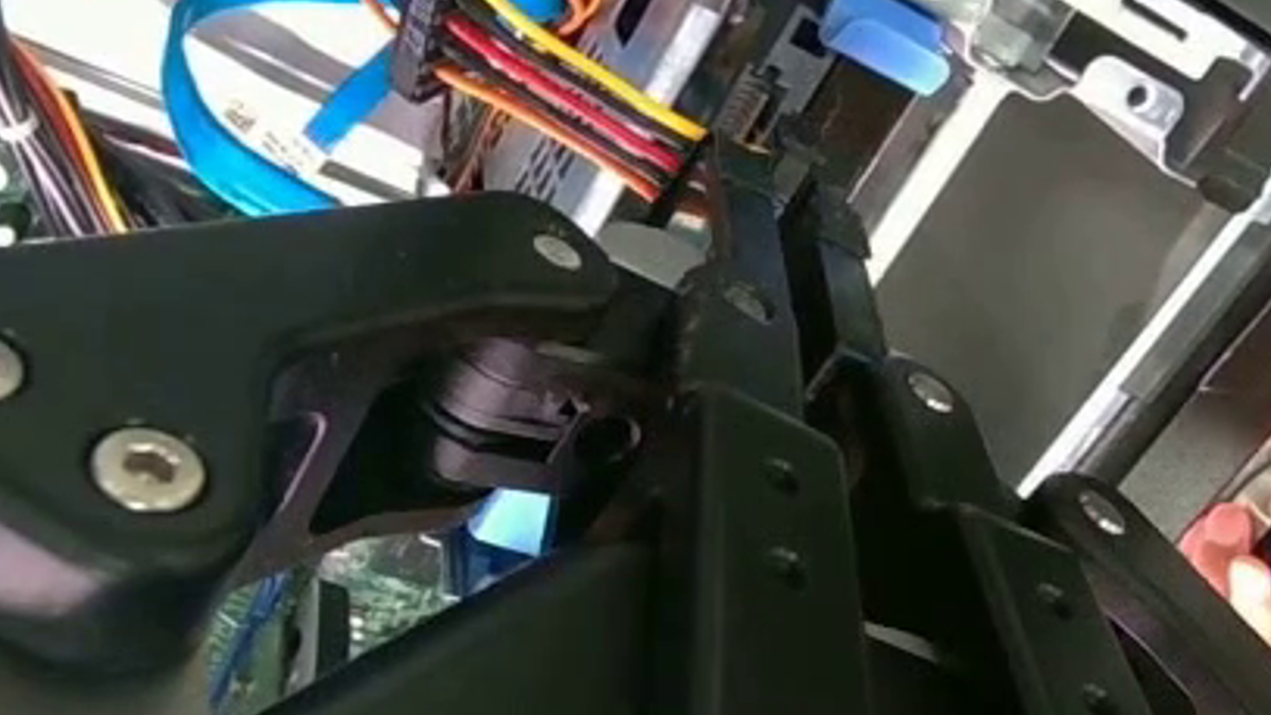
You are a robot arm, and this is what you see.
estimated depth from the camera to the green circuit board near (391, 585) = 376 mm
